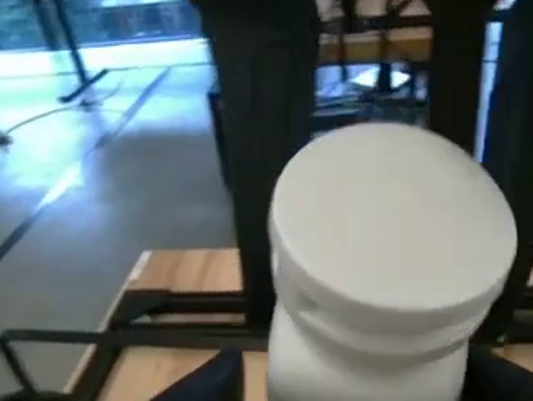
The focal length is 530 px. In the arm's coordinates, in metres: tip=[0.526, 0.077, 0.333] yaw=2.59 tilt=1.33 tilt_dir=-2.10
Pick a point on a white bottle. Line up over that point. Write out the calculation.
White bottle: pixel (385, 313)
Where the gripper would land: (348, 370)
Error right in the image ≈ 0.005 m
Error up in the image ≈ -0.023 m (measured in the arm's xy plane; from this camera angle, the point appears above the landing spot)
Image right, in the arm's axes = (cos(yaw), sin(yaw)) = (cos(2.59), sin(2.59)) = (-0.852, 0.524)
Image up, in the arm's axes = (-sin(yaw), cos(yaw)) = (-0.524, -0.852)
Move = error right · image right + error up · image up = 0.005 · (-0.852, 0.524) + (-0.023) · (-0.524, -0.852) = (0.008, 0.022) m
Goal = tip + move = (0.526, 0.077) + (0.008, 0.022) = (0.534, 0.099) m
Length of the move = √(0.008² + 0.022²) = 0.023 m
Lined up before moving (within 0.02 m)? 0.023 ≥ 0.02, so no
